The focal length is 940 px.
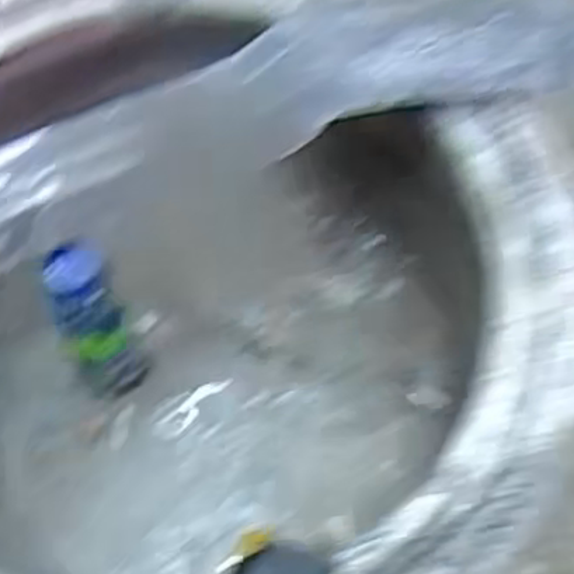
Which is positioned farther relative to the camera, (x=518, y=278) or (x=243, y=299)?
(x=243, y=299)

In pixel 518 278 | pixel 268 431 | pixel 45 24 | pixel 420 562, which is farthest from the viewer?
pixel 268 431

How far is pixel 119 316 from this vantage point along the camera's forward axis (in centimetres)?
70.6

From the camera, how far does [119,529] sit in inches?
31.03

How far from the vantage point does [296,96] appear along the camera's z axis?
69.0cm

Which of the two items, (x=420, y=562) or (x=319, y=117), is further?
(x=319, y=117)

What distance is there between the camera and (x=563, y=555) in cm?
80.2

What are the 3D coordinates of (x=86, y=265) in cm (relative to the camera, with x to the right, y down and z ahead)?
(-14.3, -1.5, 65.9)

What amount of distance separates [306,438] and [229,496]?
3.36 inches

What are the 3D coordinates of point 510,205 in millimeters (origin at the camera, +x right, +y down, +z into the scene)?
(159, -59, 689)

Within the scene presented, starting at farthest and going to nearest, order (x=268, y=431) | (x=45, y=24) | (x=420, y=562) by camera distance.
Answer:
(x=268, y=431) → (x=45, y=24) → (x=420, y=562)

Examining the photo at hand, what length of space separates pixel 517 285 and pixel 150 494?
358mm

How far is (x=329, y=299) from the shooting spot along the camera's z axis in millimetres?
889

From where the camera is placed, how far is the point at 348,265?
89.9cm

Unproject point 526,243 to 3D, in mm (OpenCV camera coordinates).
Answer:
(165, -30, 666)

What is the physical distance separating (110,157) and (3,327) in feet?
0.88

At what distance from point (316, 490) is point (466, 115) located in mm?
330

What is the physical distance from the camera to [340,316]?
2.899 feet

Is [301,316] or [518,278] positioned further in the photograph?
[301,316]

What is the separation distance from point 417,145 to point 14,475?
480mm

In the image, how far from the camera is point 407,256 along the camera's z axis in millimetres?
903

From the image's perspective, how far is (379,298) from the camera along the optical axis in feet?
2.93

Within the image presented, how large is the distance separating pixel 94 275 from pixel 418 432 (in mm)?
332
